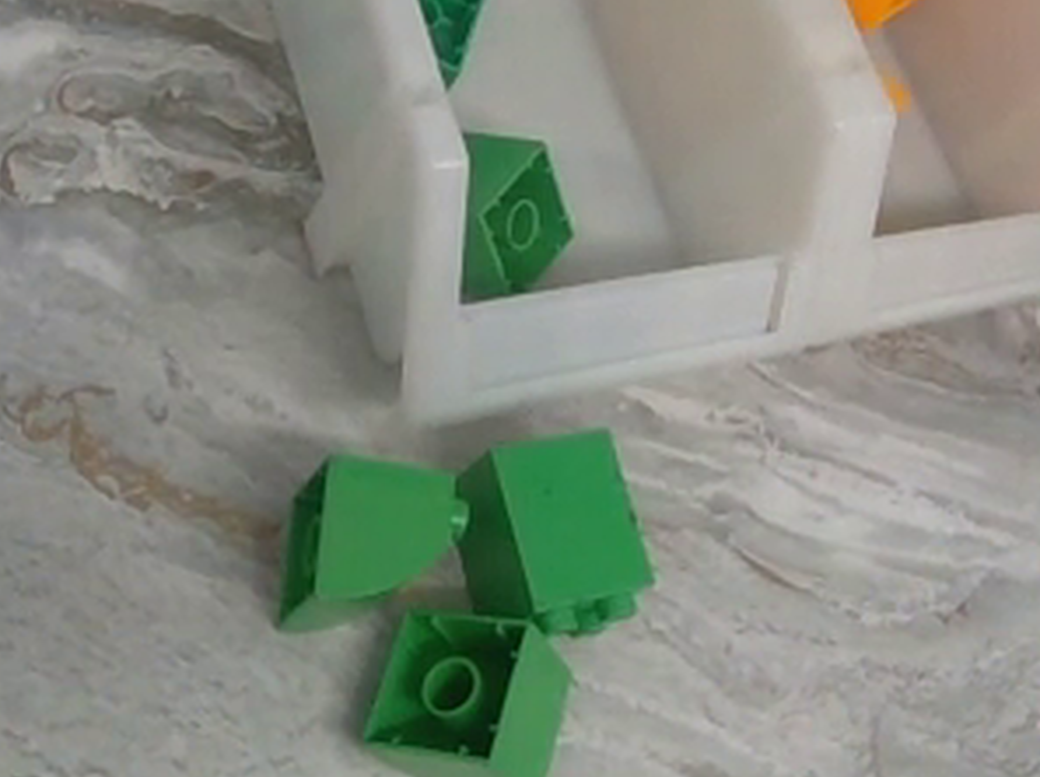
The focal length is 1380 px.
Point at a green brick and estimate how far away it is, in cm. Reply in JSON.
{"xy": [372, 519], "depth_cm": 29.0}
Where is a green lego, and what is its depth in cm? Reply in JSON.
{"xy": [467, 708], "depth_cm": 29.1}
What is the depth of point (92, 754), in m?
0.275
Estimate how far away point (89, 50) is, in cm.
34.8
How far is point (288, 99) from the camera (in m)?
0.367
